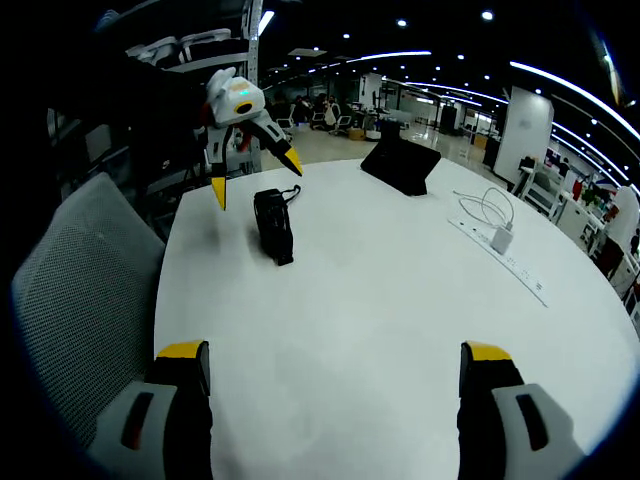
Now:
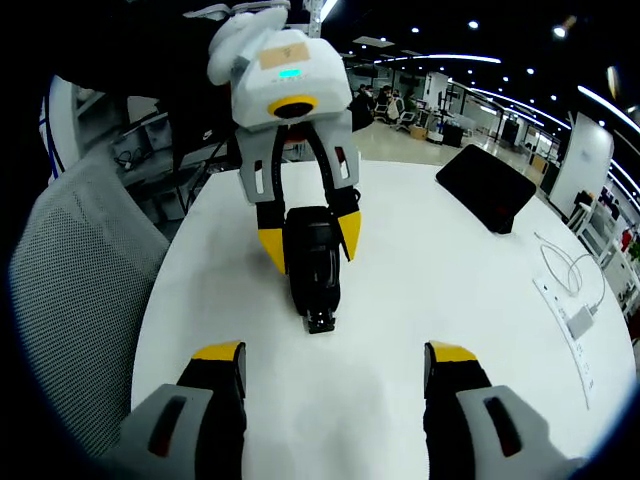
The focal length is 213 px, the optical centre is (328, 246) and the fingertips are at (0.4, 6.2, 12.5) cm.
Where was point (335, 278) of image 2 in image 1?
[287, 225]
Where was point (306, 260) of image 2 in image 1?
[269, 215]
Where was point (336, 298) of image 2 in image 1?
[290, 240]
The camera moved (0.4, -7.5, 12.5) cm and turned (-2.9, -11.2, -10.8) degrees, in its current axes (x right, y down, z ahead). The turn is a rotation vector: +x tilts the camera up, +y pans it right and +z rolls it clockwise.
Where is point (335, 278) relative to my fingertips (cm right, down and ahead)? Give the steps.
Match in image 1: (287, 225)
Lens distortion: small
Without the rotation = (287, 225) rotated by (2.9, 11.2, 10.8) degrees = (334, 211)
Parallax in y = 211 − 278 = -67 px
Pixels from centre = 211 − 246 = -35 px
Depth = (focal length × move down − pixels from centre × move ahead) ÷ parallax = (213 × (-7.5) − (-35) × 12.5) ÷ (-67) = (-1597.5 − (-437.5)) ÷ (-67) = -1160 ÷ (-67) = 17.3 cm
Right of the camera = (x − centre x) × depth ÷ focal length = (335 − 328) × 17.3 ÷ 213 = 0.6 cm
Down from the camera = (y − centre y) × depth ÷ focal length = (278 − 246) × 17.3 ÷ 213 = 2.6 cm
From the fingertips = (right, down, depth) − fingertips = (0.6, 2.6, 17.3) − (0.4, 6.2, 12.5) = (0.2, -3.6, 4.8) cm
Between the fingers? no
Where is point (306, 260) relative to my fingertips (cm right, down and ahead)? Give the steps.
Match in image 1: (269, 215)
Lens distortion: small
Without the rotation = (269, 215) rotated by (2.9, 11.2, 10.8) degrees = (319, 199)
Parallax in y = 199 − 260 = -61 px
Pixels from centre = 199 − 246 = -47 px
Depth = (focal length × move down − pixels from centre × move ahead) ÷ parallax = (213 × (-7.5) − (-47) × 12.5) ÷ (-61) = (-1597.5 − (-587.5)) ÷ (-61) = -1010 ÷ (-61) = 16.6 cm
Right of the camera = (x − centre x) × depth ÷ focal length = (306 − 328) × 16.6 ÷ 213 = -1.7 cm
Down from the camera = (y − centre y) × depth ÷ focal length = (260 − 246) × 16.6 ÷ 213 = 1.1 cm
From the fingertips = (right, down, depth) − fingertips = (-1.7, 1.1, 16.6) − (0.4, 6.2, 12.5) = (-2.1, -5.1, 4.1) cm
Between the fingers? no
